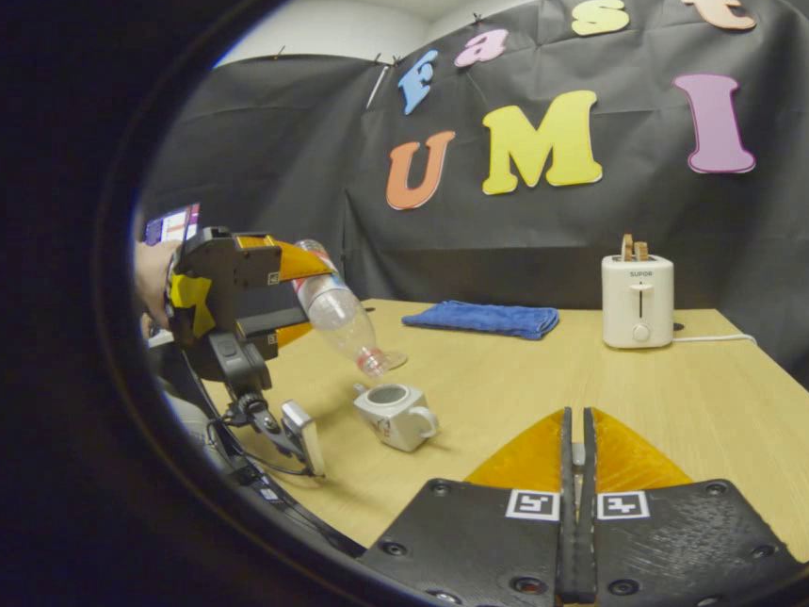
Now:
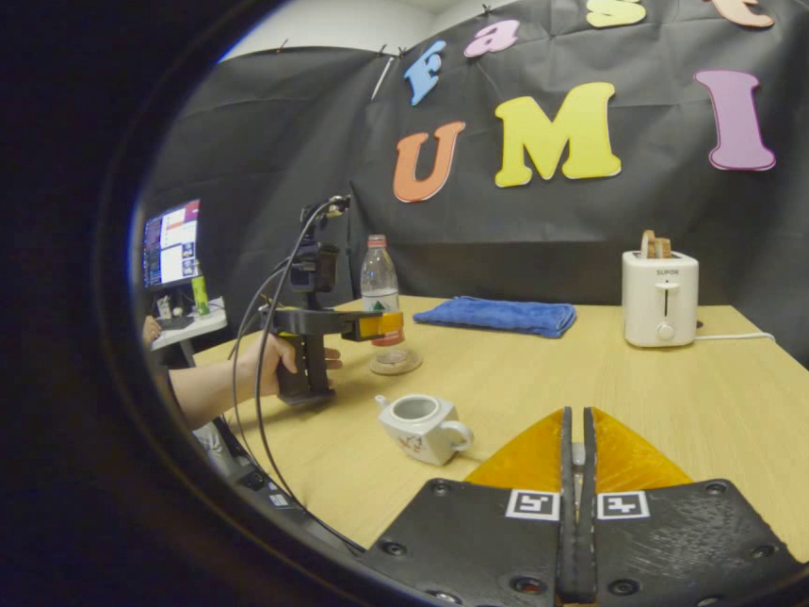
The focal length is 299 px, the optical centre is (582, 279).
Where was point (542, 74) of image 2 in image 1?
[528, 83]
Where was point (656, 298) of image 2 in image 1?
[631, 299]
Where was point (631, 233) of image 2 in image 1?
[612, 238]
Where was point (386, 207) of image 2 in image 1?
[379, 215]
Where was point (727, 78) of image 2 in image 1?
[706, 82]
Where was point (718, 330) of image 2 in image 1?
[697, 332]
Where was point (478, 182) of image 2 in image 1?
[467, 190]
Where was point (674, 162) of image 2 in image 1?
[654, 167]
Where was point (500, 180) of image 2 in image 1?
[487, 188]
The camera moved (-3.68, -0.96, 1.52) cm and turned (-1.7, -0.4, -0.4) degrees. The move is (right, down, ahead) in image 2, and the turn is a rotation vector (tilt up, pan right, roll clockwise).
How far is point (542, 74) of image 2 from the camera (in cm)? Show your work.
Same point in image 1: (528, 83)
Lens distortion: too large to triangulate
Estimated depth ~ 68.6 cm
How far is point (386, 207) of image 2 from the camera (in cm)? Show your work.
Same point in image 1: (379, 215)
Lens distortion: too large to triangulate
Estimated depth ~ 88.1 cm
